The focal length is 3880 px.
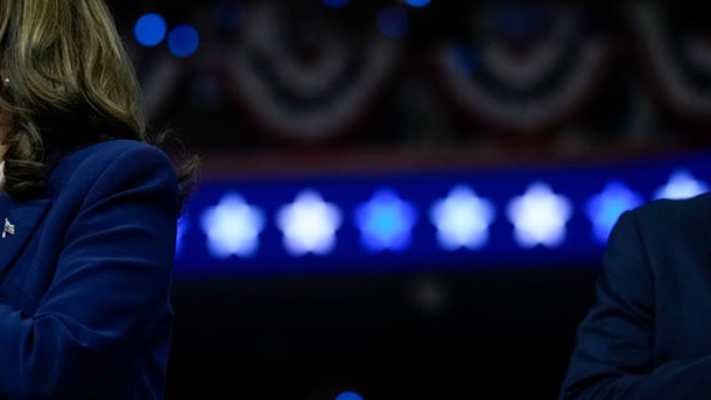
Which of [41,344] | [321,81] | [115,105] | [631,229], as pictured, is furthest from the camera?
[321,81]

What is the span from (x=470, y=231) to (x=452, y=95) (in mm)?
830

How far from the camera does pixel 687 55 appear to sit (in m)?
21.5

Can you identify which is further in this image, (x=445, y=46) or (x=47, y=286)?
(x=445, y=46)

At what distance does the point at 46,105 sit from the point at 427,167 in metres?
17.6

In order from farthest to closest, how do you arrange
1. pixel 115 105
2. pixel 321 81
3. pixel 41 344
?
pixel 321 81 > pixel 115 105 > pixel 41 344

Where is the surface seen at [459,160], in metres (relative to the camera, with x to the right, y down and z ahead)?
(0.59, -0.22, 22.00)

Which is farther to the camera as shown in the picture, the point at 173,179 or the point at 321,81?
the point at 321,81

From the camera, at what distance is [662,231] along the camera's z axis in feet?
18.3

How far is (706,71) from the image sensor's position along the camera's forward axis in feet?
70.4

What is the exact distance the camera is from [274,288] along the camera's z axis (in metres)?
23.1

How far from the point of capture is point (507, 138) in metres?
21.9

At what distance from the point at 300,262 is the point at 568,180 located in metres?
1.66

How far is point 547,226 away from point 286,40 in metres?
1.83

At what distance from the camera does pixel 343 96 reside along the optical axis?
71.9ft

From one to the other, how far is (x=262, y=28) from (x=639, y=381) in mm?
16817

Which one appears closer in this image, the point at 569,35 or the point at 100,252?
the point at 100,252

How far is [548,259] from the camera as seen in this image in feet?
73.6

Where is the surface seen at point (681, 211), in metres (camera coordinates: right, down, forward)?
(0.47, 0.02, 5.65)

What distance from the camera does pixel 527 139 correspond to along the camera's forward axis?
71.8 feet

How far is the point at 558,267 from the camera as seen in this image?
890 inches

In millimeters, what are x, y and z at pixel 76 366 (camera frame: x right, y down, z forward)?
(-288, 172, 4001)

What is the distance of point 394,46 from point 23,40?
17.5 meters
